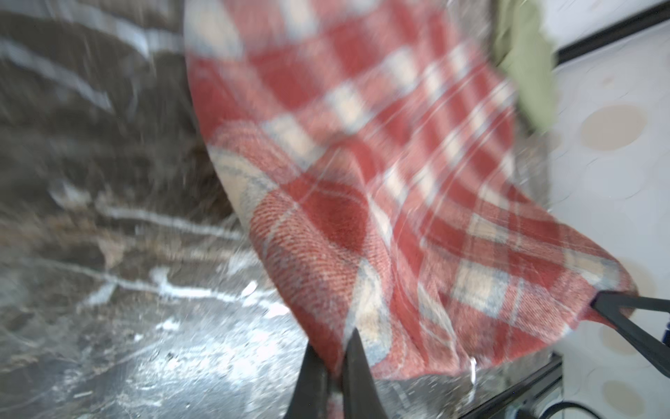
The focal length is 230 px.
Compare the depth of the surface at (226, 217) and the surface at (606, 321); which is closer to the camera? -> The surface at (226, 217)
Is the distance from the camera to the surface at (610, 348) smaller than the distance from the camera to the surface at (185, 30)? Reply YES or NO. -> NO
Estimate the distance from the camera to the surface at (94, 188). -> 14.1cm
Is it more than 35cm from the camera to the surface at (536, 110)? Reply YES or NO. -> YES
Are the camera and the surface at (536, 339) less than 10cm apart? Reply YES or NO. -> NO
Estimate, in the real 3D scene, the distance from the surface at (536, 110) to the surface at (94, 188). -> 67.4cm
Please compute the straight-line distance between the surface at (226, 217) and the surface at (610, 348). -> 82.5cm
